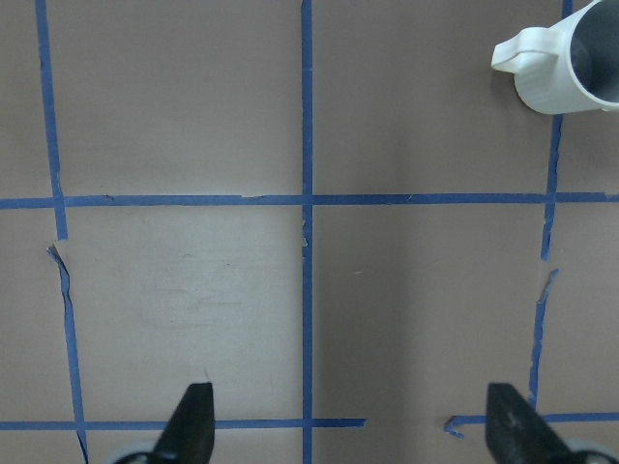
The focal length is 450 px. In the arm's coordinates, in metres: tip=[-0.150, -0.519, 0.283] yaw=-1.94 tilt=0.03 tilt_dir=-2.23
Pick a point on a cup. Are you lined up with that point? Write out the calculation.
Cup: at (564, 63)
Going straight down, the gripper lands at: (318, 256)
Error right in the picture ≈ 0.180 m
Error up in the picture ≈ 0.158 m
Picture right, in the arm's axes = (cos(yaw), sin(yaw)) = (cos(-1.94), sin(-1.94)) = (-0.361, -0.933)
Picture up, in the arm's axes = (-sin(yaw), cos(yaw)) = (0.933, -0.361)
Move = error right · picture right + error up · picture up = 0.180 · (-0.361, -0.933) + 0.158 · (0.933, -0.361) = (0.082, -0.225) m
New position = tip + move = (-0.150, -0.519) + (0.082, -0.225) = (-0.068, -0.744) m
Distance to move = √(0.082² + (-0.225)²) = 0.239 m
Lined up (within 0.02 m)? 0.239 ≥ 0.02, so no
